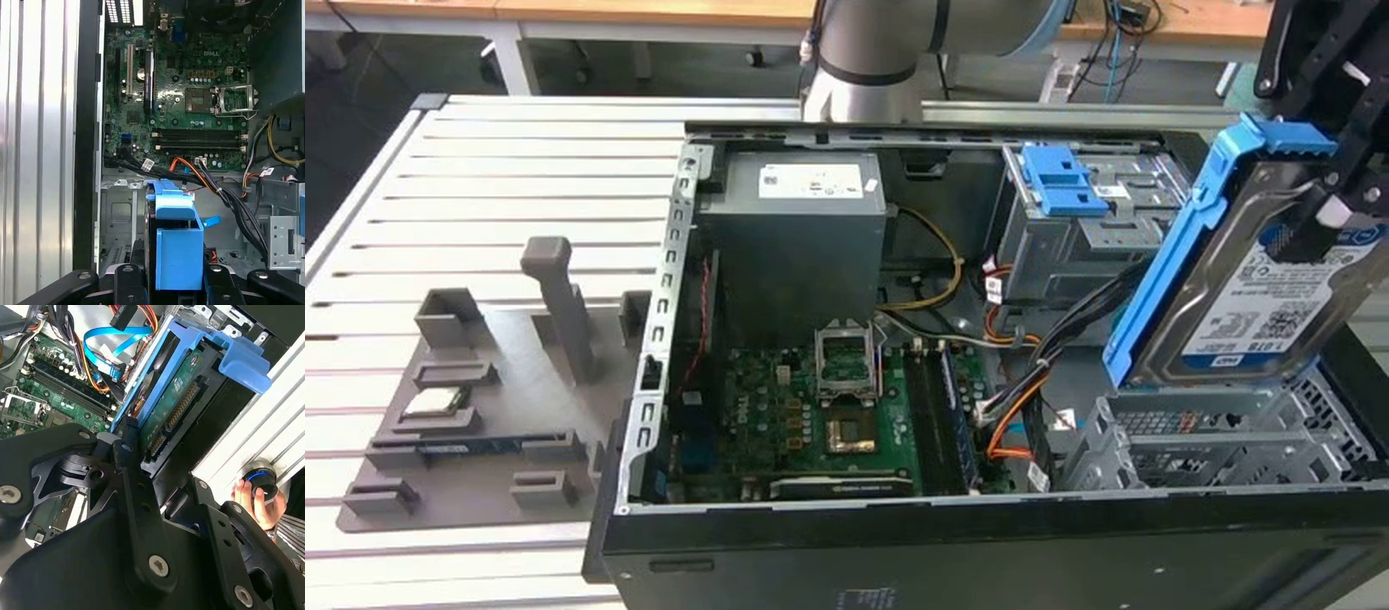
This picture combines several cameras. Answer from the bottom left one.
| real distance the disk @ x=179, y=400 to point x=76, y=483 (mm) | 63 |
| distance camera to point x=76, y=483 (mm) | 105 |
| point x=13, y=391 vs the disk @ x=179, y=400 nearer camera | disk @ x=179, y=400 |
| depth difference (point x=289, y=528 farther than point x=185, y=447) (mm) | 791 |
| depth separation point x=73, y=521 to point x=279, y=479 (mm) | 77 |
| real distance point x=13, y=391 to point x=204, y=448 (mm) | 376 |
| camera-to-point x=204, y=448 distance (mm) | 132 |
